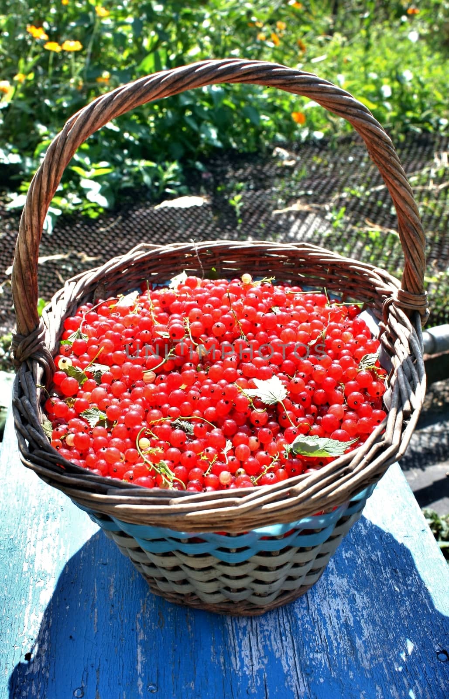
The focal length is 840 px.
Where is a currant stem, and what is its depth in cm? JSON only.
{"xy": [237, 319], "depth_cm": 50.2}
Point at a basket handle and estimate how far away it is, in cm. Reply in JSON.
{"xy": [181, 84], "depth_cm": 42.9}
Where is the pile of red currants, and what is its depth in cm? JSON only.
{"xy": [214, 385], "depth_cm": 45.2}
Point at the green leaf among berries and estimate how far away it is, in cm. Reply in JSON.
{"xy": [319, 446], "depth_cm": 40.8}
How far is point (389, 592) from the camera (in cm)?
46.6
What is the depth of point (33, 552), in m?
0.485
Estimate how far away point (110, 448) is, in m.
0.423
